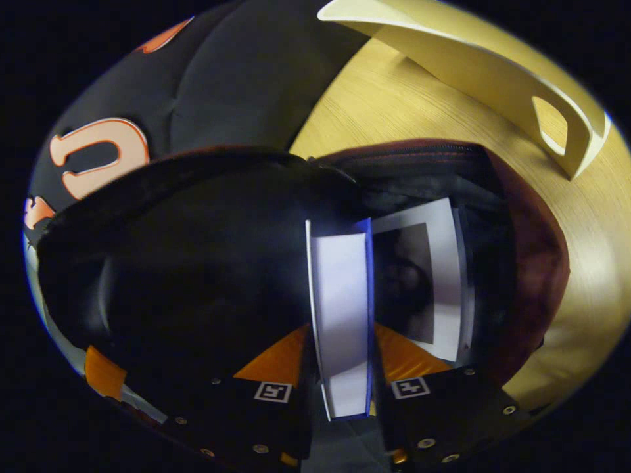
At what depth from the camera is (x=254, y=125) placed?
0.46 m

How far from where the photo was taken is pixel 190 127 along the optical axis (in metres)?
0.37

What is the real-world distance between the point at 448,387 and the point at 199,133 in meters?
0.59

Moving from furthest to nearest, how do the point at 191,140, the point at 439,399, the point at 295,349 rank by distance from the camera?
1. the point at 191,140
2. the point at 295,349
3. the point at 439,399

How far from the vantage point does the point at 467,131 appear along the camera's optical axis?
0.14m

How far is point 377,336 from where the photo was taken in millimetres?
116

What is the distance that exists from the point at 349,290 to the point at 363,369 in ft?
0.21

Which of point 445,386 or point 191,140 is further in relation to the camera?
point 191,140

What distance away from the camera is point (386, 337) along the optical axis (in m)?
0.11

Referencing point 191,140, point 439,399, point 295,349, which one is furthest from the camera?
point 191,140

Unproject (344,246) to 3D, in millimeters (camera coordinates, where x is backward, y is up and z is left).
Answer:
(-124, -6, -17)

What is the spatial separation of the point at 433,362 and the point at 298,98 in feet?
1.85

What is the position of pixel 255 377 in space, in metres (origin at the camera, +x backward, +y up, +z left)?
(-0.077, -0.073, 0.029)

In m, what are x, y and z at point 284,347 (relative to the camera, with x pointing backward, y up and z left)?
(-0.111, -0.073, 0.019)

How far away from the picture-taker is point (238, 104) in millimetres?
372

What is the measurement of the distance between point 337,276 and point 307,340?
51mm

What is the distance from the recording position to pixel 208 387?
0.06 metres

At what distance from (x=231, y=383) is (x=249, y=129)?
0.56 m

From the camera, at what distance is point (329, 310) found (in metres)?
0.12

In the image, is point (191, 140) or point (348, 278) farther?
point (191, 140)

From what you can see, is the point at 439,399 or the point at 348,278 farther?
the point at 348,278

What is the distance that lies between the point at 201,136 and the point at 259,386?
54.9cm

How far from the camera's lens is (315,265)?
12.2 centimetres
